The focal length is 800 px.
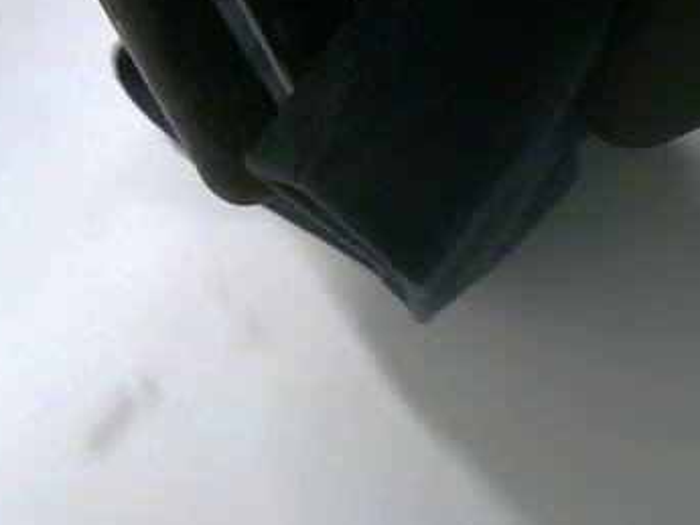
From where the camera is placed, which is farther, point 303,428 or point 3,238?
point 3,238

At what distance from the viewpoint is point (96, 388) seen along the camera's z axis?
0.801ft

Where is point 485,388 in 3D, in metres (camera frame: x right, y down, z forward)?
(0.028, 0.026, 0.166)

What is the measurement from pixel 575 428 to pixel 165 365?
12.2 cm

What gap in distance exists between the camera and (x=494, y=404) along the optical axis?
0.163 metres

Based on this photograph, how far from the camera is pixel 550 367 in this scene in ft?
0.522

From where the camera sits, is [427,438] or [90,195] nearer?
[427,438]

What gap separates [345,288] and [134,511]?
7.4cm

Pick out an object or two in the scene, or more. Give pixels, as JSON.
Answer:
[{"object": "cloth", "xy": [439, 128]}]

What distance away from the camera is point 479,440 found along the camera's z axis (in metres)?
0.161

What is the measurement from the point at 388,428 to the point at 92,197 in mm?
179

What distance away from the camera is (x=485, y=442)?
0.526 ft

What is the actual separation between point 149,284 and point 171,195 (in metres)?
0.035

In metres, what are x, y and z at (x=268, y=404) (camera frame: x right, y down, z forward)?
(-0.019, 0.034, 0.199)

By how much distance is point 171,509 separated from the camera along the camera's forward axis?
202 mm

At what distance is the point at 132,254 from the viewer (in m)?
0.271

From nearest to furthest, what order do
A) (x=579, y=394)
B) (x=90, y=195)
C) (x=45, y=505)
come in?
1. (x=579, y=394)
2. (x=45, y=505)
3. (x=90, y=195)

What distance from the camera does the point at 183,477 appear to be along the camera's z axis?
204 mm
